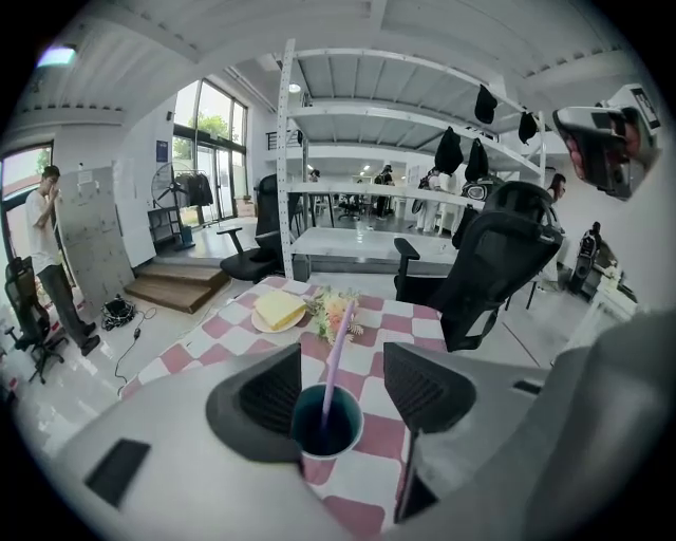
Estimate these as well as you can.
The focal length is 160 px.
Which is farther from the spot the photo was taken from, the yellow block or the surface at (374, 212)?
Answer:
Probably the surface at (374, 212).
